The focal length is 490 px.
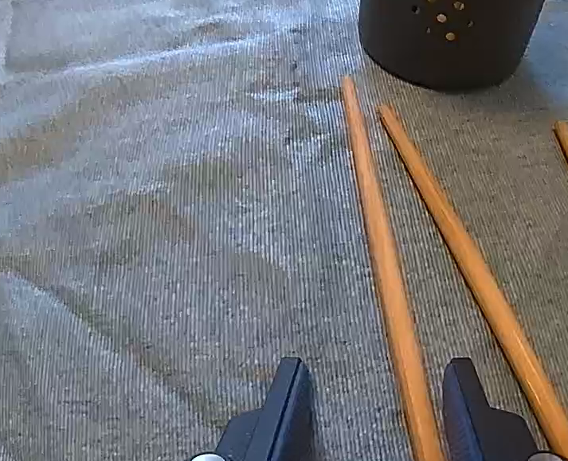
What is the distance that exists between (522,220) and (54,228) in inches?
6.45

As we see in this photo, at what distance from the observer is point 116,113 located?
19.5 centimetres

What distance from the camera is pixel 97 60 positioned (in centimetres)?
21.8

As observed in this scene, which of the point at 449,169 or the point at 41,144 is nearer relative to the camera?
the point at 449,169

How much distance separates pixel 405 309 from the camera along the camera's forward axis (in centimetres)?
13.4

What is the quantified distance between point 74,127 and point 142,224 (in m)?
0.067

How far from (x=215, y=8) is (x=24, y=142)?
0.115 metres

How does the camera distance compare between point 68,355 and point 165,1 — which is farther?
point 165,1

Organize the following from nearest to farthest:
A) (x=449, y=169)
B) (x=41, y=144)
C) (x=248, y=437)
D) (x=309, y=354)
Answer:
(x=248, y=437)
(x=309, y=354)
(x=449, y=169)
(x=41, y=144)

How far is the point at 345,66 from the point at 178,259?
106 mm

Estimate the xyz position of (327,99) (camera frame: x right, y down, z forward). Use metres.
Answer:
(0.016, -0.051, 0.186)

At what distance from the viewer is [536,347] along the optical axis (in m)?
0.125

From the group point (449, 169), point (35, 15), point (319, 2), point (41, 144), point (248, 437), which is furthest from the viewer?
point (35, 15)

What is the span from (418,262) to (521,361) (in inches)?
1.71

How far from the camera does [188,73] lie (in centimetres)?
20.3

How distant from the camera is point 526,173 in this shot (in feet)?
0.522

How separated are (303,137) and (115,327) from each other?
0.092 meters

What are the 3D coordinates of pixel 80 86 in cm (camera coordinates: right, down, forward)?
(-9.7, -6.6, 20.8)

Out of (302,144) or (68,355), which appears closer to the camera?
(68,355)

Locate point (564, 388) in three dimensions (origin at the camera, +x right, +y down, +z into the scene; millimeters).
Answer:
(78, 45, 117)

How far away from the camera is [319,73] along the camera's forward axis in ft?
0.637

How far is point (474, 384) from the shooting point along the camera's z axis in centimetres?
10.1

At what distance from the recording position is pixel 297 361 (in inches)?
4.63
